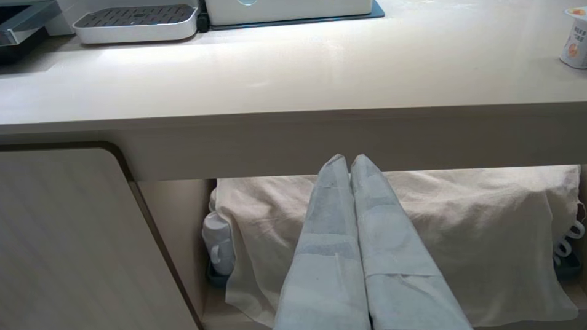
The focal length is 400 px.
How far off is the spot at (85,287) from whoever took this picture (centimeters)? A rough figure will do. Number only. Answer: 70
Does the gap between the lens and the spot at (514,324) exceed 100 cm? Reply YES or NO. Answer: NO
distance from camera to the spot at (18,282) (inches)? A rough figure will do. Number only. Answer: 28
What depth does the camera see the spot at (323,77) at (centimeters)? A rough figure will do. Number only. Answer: 53
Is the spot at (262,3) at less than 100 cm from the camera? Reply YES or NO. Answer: YES
